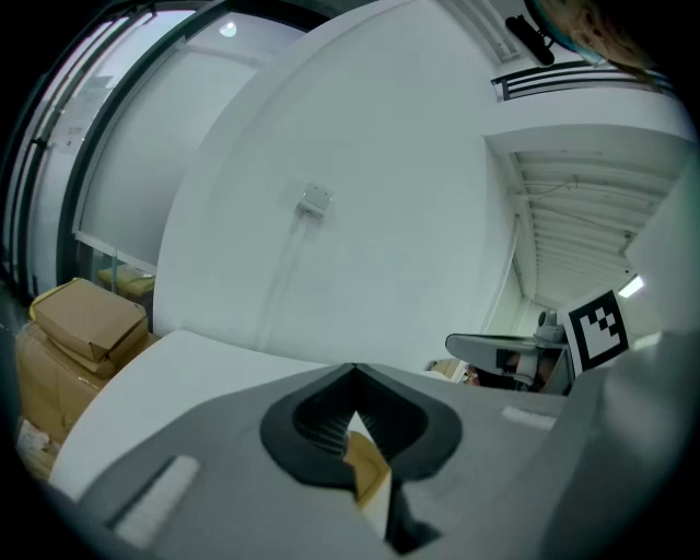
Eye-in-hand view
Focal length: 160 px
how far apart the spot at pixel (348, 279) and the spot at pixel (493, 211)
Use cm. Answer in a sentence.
The Euclidean distance from the spot at pixel (348, 279) to the spot at pixel (493, 211) measures 128 cm.
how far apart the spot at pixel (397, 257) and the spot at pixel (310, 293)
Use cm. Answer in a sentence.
The Euclidean distance from the spot at pixel (397, 257) to the spot at pixel (310, 293) measures 36 cm.
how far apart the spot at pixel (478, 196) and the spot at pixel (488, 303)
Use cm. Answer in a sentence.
The Euclidean distance from the spot at pixel (478, 196) to the spot at pixel (488, 303) measures 103 cm.
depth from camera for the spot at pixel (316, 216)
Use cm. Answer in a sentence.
The image puts the spot at pixel (316, 216) at a depth of 47 cm.
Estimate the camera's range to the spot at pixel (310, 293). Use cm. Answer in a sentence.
The estimated depth of the spot at pixel (310, 293) from the camera is 52 cm.
